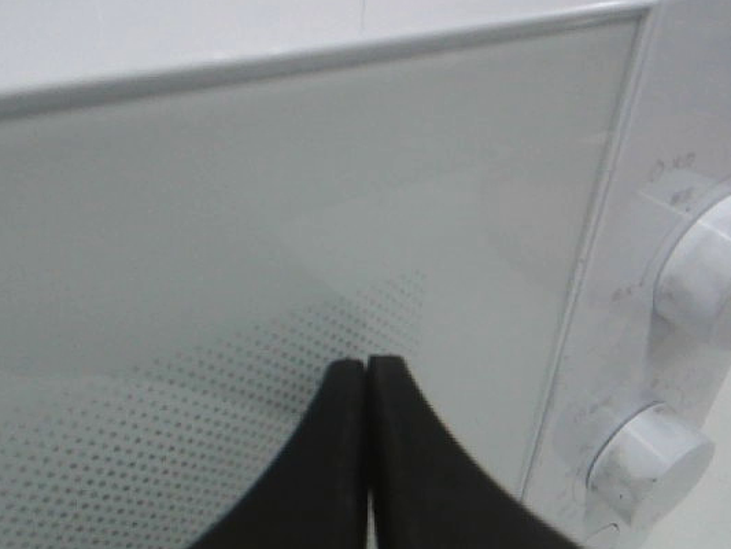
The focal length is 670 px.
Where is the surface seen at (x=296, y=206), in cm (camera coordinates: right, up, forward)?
(-1.1, 1.1, 10.4)

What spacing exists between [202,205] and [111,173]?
1.3 cm

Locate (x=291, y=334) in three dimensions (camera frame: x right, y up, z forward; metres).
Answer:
(-0.013, -0.010, 0.118)

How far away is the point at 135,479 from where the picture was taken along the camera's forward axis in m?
0.116

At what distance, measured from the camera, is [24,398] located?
97mm

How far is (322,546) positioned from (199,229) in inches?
1.91

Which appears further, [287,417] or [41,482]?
[287,417]

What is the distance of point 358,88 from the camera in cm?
9.9

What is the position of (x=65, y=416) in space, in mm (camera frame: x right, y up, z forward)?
(-45, -21, 102)

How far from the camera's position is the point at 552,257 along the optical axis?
5.85 inches

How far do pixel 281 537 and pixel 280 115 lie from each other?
5.5cm

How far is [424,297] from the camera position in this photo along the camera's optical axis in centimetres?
13.2

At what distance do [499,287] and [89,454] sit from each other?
0.084 meters

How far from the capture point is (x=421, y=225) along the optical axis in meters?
0.121

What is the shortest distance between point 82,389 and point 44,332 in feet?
0.040

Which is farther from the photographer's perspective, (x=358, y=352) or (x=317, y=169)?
(x=358, y=352)

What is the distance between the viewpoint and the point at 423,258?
0.413ft

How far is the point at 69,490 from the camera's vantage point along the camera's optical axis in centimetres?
11.0

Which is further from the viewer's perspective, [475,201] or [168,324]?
[475,201]

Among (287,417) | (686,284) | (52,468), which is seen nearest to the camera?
(52,468)

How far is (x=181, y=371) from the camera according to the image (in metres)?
0.109

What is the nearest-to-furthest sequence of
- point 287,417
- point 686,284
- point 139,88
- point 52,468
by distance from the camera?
point 139,88, point 52,468, point 287,417, point 686,284

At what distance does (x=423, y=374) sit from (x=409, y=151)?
0.054m
